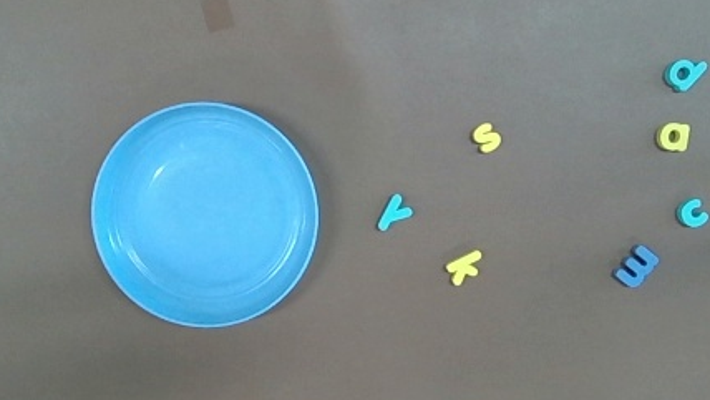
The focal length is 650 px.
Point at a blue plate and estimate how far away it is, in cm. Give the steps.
Position in the image: (204, 214)
Endpoints: (124, 134), (286, 296)
Size in pixels = √((286 − 124)² + (296 − 134)²) = 229 px
True size ≈ 20.0 cm
Depth = focal length × true size ÷ size in pixels = 650 × 20.0 ÷ 229 = 56.8 cm
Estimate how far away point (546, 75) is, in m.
0.57
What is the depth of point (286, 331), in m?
0.59
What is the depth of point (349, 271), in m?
0.59
